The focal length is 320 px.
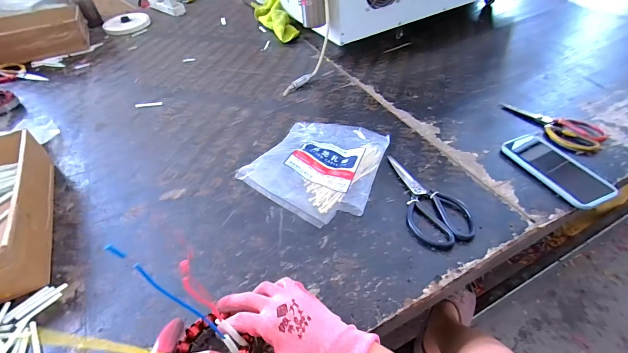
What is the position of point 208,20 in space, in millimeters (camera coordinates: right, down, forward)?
(-387, -574, 1170)

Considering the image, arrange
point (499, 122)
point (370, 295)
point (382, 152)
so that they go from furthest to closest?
1. point (499, 122)
2. point (382, 152)
3. point (370, 295)

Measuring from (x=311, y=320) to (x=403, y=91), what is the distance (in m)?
0.600

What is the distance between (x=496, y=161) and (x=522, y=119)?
164 millimetres

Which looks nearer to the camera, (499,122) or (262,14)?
(499,122)

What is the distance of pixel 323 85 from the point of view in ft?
2.607

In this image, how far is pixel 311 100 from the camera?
0.760 meters

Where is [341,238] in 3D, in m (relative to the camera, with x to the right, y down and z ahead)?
(0.041, 0.094, 0.483)

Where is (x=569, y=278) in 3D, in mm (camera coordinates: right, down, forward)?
(767, 308, 954)

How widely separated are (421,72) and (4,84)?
3.744 feet

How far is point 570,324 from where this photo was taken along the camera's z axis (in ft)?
2.896

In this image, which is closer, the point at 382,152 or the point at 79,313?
the point at 79,313

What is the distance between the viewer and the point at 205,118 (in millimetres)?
737

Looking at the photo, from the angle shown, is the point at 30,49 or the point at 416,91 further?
the point at 30,49

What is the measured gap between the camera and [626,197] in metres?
0.958

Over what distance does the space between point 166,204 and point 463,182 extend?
0.513 m

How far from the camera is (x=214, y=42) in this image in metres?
1.034

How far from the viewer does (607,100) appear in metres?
0.711

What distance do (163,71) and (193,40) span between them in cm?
21.1

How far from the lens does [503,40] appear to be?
0.961m

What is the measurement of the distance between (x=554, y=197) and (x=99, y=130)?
90.6 centimetres

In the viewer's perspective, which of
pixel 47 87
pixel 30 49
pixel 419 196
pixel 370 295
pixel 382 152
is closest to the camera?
pixel 370 295

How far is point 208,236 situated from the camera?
507mm
